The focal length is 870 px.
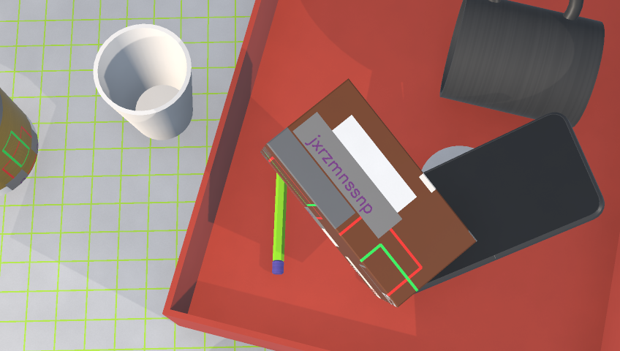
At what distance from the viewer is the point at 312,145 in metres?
0.520

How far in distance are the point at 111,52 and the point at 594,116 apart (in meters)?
0.363

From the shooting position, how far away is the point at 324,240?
641mm

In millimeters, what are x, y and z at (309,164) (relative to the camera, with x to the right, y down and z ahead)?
(0, -6, 520)

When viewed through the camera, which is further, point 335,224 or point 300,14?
point 300,14

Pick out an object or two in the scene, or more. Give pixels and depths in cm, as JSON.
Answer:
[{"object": "box", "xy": [368, 194], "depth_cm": 52.3}, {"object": "phone", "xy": [518, 191], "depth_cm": 58.5}]

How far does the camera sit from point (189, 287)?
608mm

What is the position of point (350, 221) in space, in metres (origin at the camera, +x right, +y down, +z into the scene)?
(0.024, 0.028, 0.521)

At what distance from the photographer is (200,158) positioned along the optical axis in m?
0.661

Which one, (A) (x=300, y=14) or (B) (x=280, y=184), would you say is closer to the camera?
(B) (x=280, y=184)

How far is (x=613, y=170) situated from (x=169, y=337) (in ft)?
1.153

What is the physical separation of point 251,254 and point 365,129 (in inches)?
6.37

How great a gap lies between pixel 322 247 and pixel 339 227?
122mm

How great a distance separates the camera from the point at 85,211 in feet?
2.131

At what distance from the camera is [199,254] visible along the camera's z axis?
2.027ft

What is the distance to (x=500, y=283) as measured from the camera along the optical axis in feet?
2.075

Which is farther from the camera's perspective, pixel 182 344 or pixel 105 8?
pixel 105 8

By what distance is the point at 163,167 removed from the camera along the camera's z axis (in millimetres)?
659
